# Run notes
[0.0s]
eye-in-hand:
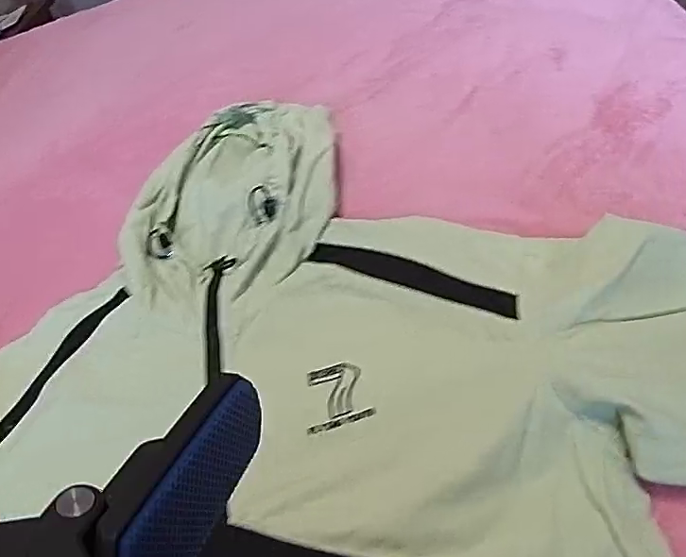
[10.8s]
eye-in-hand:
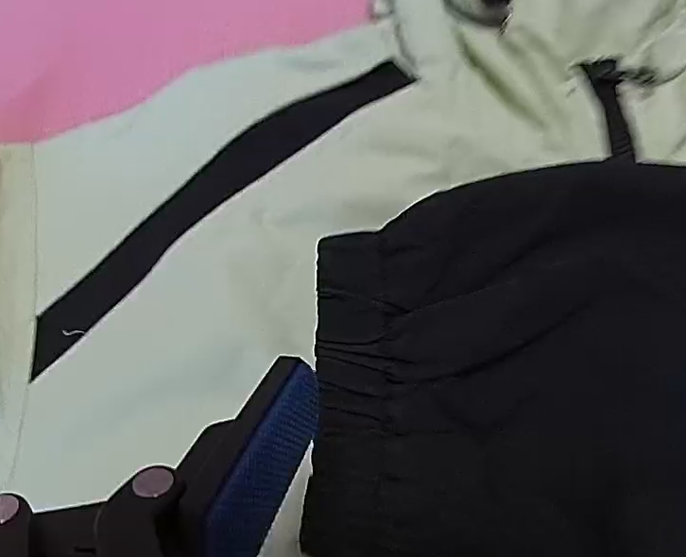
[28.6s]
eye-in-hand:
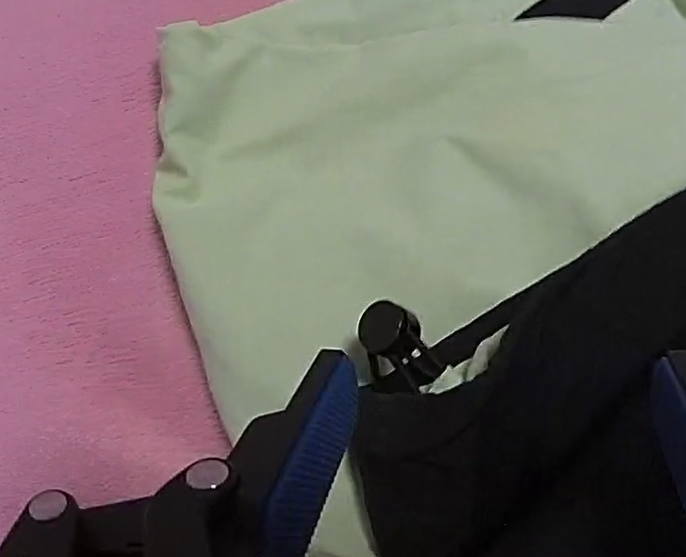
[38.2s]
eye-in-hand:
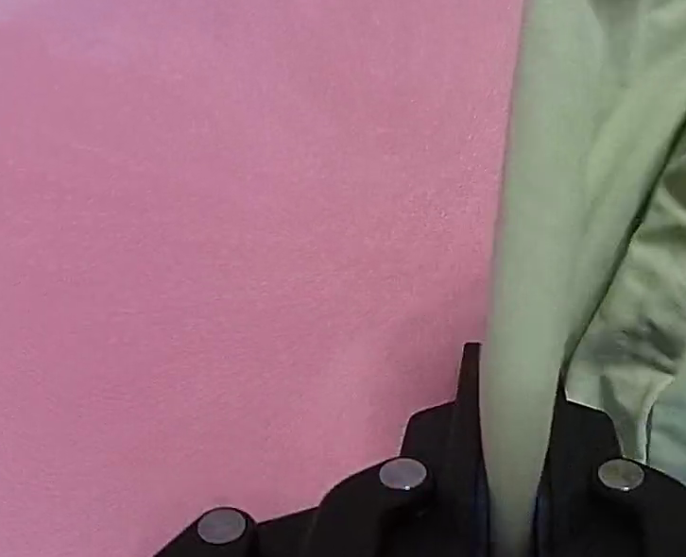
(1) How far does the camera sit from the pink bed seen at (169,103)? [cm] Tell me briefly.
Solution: Close to 30.5 centimetres.
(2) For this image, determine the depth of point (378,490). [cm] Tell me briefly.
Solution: It's about 7.6 centimetres away.
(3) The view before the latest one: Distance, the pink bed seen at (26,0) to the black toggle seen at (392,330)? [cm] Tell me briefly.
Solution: Just about 23.8 centimetres.
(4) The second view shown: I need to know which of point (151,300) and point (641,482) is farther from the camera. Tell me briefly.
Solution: I'd go with point (151,300).
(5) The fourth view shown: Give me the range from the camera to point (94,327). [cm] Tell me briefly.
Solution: Roughly 24.6 centimetres.
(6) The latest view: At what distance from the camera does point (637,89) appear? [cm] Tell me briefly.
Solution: 11.6 centimetres from the camera.
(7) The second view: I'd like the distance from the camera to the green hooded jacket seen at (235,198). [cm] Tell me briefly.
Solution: 23.1 centimetres.
